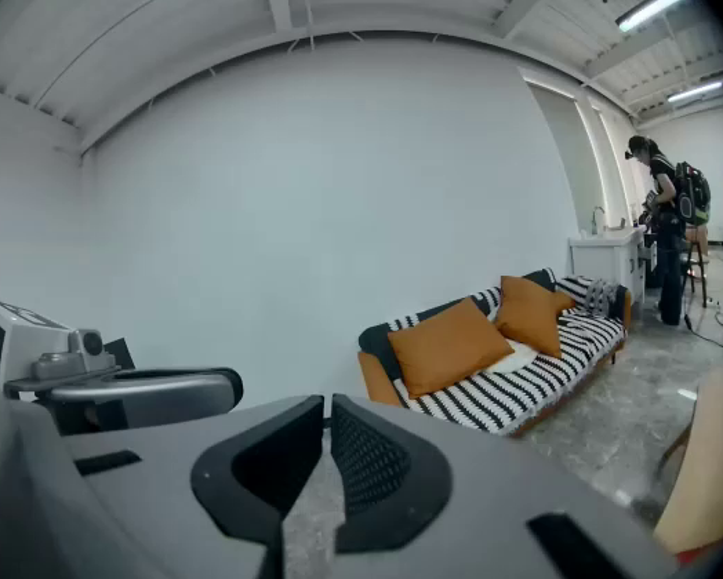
Question: Find the distance between the point at (261,192) and the point at (262,356). Give it in m. Digits only.
Answer: 0.965

Question: distance from camera to the point at (282,363)? Give it in m. Digits only.
Answer: 1.152

Question: Estimate the real-world distance between the point at (392,292) and the point at (171,257). Give it in m. Digits only.
Answer: 1.362

Question: Depth of the point at (261,192) from the viewer? Give it in m. Digits only.
Answer: 1.032

Question: camera to the point at (171,257) distance pls
Give it in m. Digits only.
Answer: 0.950

